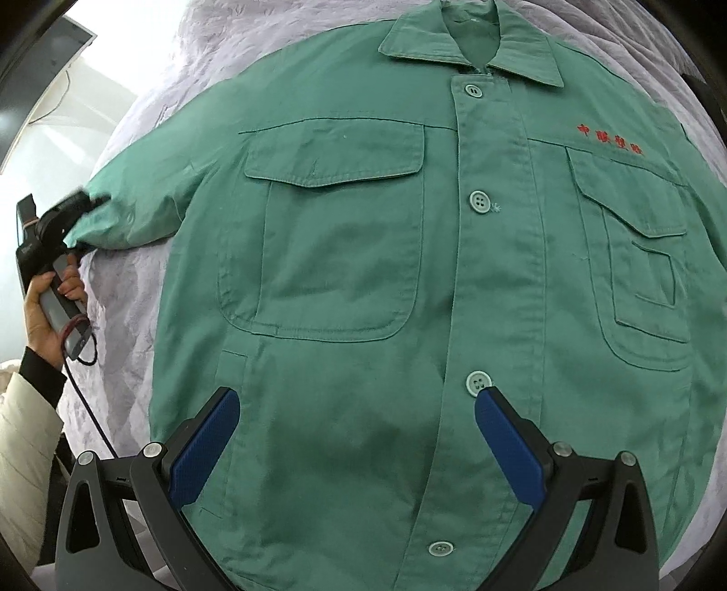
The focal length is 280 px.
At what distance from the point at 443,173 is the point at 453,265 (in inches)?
2.55

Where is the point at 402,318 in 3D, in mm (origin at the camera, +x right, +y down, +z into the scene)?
(23, 5, 158)

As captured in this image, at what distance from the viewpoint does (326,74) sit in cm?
18.7

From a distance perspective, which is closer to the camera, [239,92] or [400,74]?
[400,74]

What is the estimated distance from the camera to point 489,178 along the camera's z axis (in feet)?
0.521

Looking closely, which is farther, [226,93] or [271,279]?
[226,93]

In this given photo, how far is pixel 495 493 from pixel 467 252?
142mm

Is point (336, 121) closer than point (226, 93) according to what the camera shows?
Yes

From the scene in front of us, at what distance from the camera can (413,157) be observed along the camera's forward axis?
0.555 feet

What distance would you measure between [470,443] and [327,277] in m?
0.127

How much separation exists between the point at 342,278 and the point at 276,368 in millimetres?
69

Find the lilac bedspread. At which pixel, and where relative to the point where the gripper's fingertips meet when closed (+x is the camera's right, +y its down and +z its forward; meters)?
(136, 282), offset (-0.241, -0.066, 0.102)

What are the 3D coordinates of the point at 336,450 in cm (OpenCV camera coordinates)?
(-1.5, 8.1, 15.0)

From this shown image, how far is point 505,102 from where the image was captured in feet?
0.532

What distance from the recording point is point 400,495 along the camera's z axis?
0.137 m

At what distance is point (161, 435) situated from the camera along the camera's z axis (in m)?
0.167

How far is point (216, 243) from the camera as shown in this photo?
186 mm

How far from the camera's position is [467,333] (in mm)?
149
